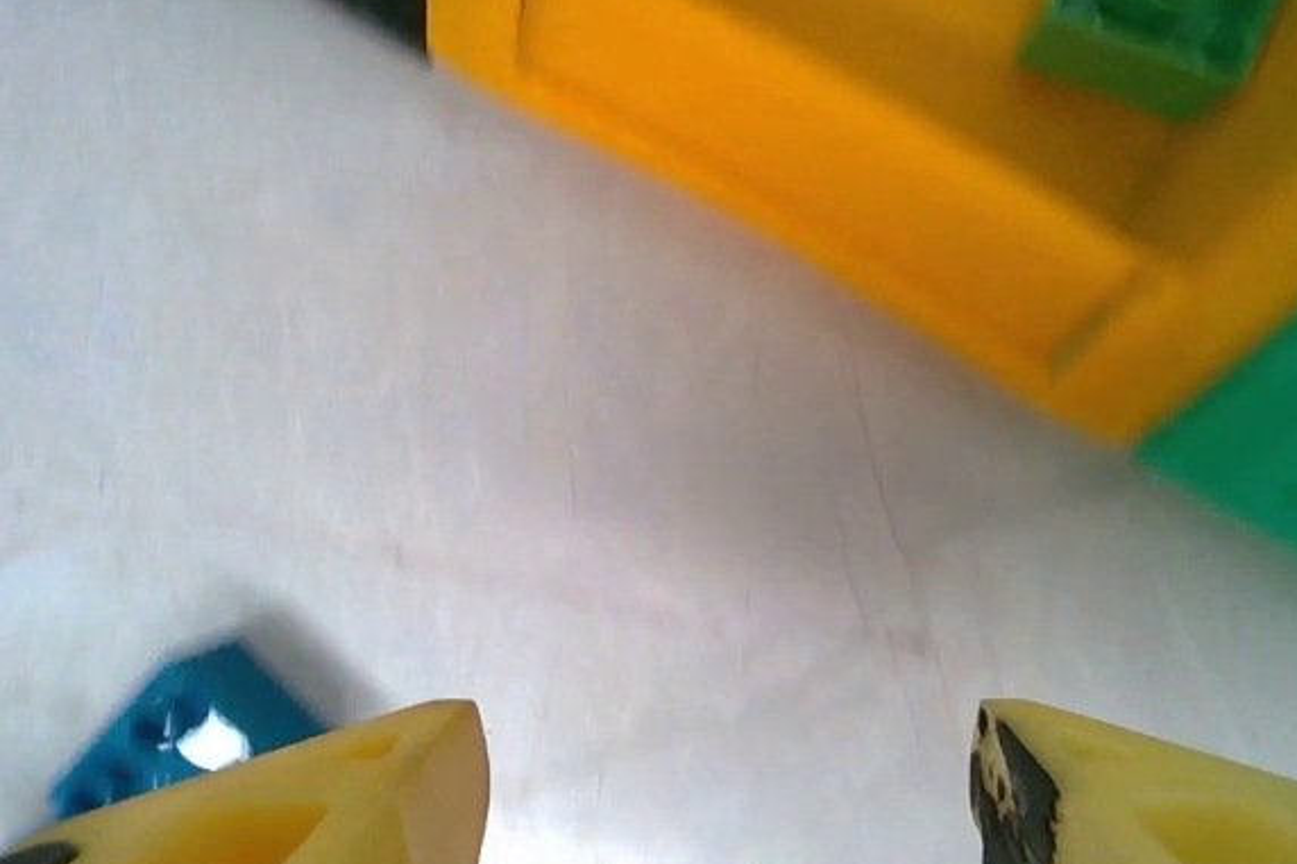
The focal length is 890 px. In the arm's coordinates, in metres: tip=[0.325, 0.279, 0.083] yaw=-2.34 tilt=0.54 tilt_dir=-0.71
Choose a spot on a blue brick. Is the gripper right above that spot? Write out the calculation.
Blue brick: pixel (209, 697)
Spot straight below the gripper: (741, 634)
Gap right in the image ≈ -0.089 m
Gap up in the image ≈ -0.008 m
Image right, in the arm's axes = (cos(yaw), sin(yaw)) = (cos(-2.34), sin(-2.34)) = (-0.696, -0.718)
Image up, in the arm's axes = (-sin(yaw), cos(yaw)) = (0.718, -0.696)
Move = gap right × image right + gap up × image up = -0.089 × (-0.696, -0.718) + (-0.008) × (0.718, -0.696) = (0.056, 0.069) m
Goal = tip + move = (0.325, 0.279) + (0.056, 0.069) = (0.381, 0.348) m
Distance to move = √(0.056² + 0.069²) = 0.089 m
Lined up (within 0.02 m)? 0.089 ≥ 0.02, so no
